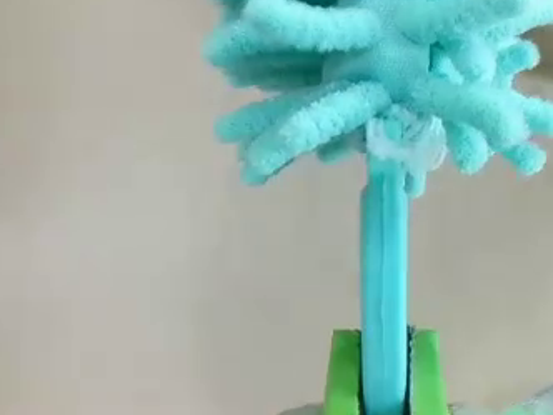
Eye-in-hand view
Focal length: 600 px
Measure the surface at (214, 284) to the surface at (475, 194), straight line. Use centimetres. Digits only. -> 31.5
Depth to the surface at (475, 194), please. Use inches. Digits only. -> 24.0
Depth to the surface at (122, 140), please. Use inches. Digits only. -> 15.7
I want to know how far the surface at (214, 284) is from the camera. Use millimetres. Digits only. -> 436
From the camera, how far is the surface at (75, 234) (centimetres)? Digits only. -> 38.0
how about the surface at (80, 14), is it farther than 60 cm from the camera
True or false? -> False.
